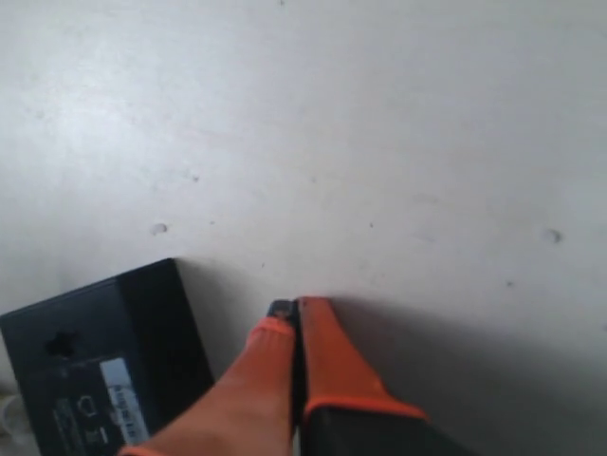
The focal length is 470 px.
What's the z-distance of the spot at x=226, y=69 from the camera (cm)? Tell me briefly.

Measured from the camera, the spot at x=226, y=69 is 12.8 cm away.

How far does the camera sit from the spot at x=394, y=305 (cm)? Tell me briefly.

The spot at x=394, y=305 sits 11.6 cm from the camera.

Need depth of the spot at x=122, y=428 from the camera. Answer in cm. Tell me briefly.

The camera sees the spot at x=122, y=428 at a depth of 11.9 cm.

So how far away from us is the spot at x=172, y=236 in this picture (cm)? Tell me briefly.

The z-distance from the camera to the spot at x=172, y=236 is 14.2 cm.

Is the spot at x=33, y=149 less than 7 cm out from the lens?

no

